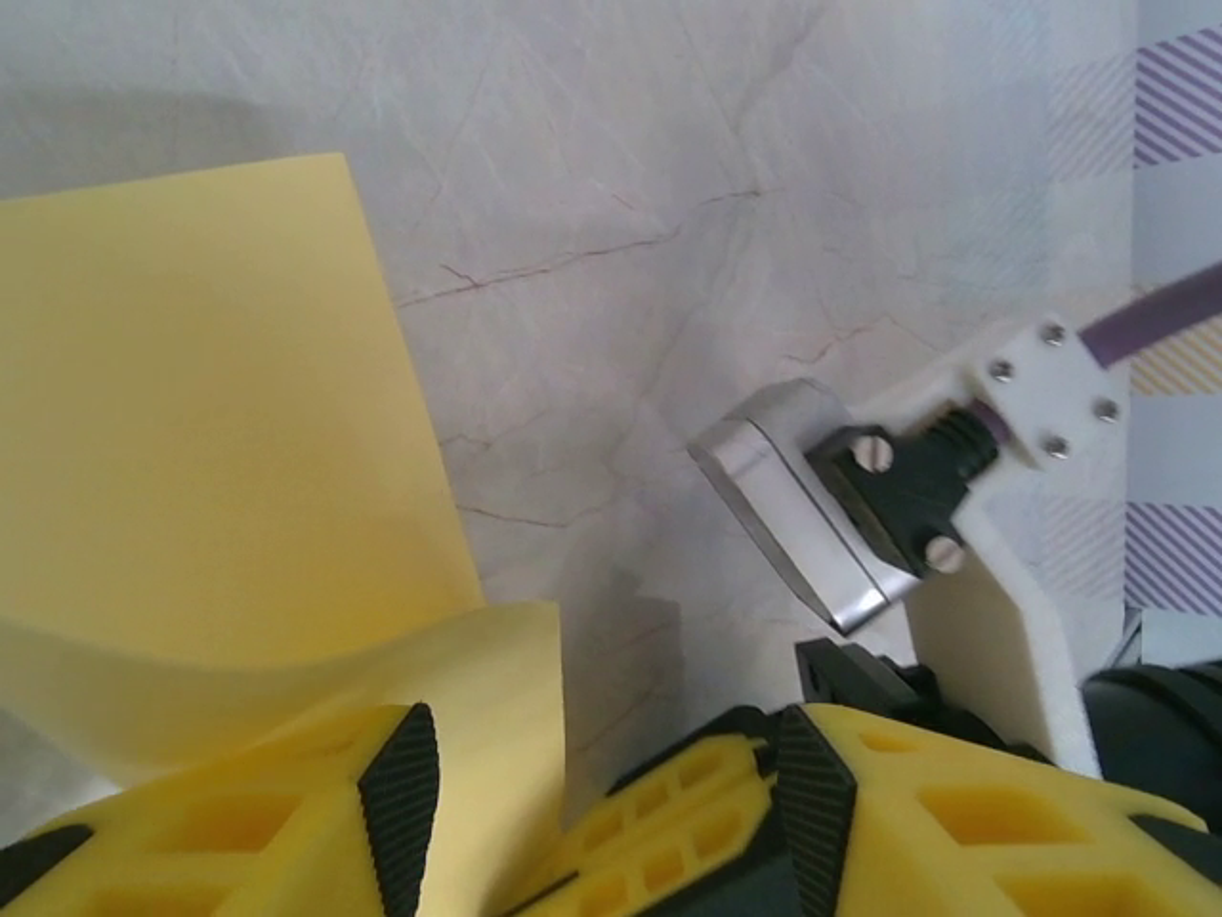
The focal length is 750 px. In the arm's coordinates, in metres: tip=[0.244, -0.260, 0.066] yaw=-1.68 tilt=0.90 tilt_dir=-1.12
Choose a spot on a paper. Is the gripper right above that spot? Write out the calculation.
Paper: at (489, 698)
Going straight down, the gripper lands at: (390, 666)
Gap right in the image ≈ 0.019 m
Gap up in the image ≈ -0.010 m
Image right, in the arm's axes = (cos(yaw), sin(yaw)) = (cos(-1.68), sin(-1.68)) = (-0.109, -0.994)
Image up, in the arm's axes = (-sin(yaw), cos(yaw)) = (0.994, -0.109)
Move = gap right * image right + gap up * image up = 0.019 * (-0.109, -0.994) + (-0.010) * (0.994, -0.109) = (-0.012, -0.018) m
Goal = tip + move = (0.244, -0.260) + (-0.012, -0.018) = (0.232, -0.278) m
Distance to move = sqrt((-0.012)^2 + (-0.018)^2) = 0.022 m
Lined up (within 0.02 m)? 0.022 >= 0.02, so no
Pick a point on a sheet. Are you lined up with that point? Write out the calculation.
Sheet: at (191, 440)
Going straight down, the gripper lands at: (390, 666)
Gap right in the image ≈ -0.030 m
Gap up in the image ≈ 0.039 m
Image right, in the arm's axes = (cos(yaw), sin(yaw)) = (cos(-1.68), sin(-1.68)) = (-0.109, -0.994)
Image up, in the arm's axes = (-sin(yaw), cos(yaw)) = (0.994, -0.109)
Move = gap right * image right + gap up * image up = -0.030 * (-0.109, -0.994) + 0.039 * (0.994, -0.109) = (0.042, 0.026) m
Goal = tip + move = (0.244, -0.260) + (0.042, 0.026) = (0.286, -0.234) m
Distance to move = sqrt(0.042^2 + 0.026^2) = 0.049 m
Lined up (within 0.02 m)? 0.049 >= 0.02, so no
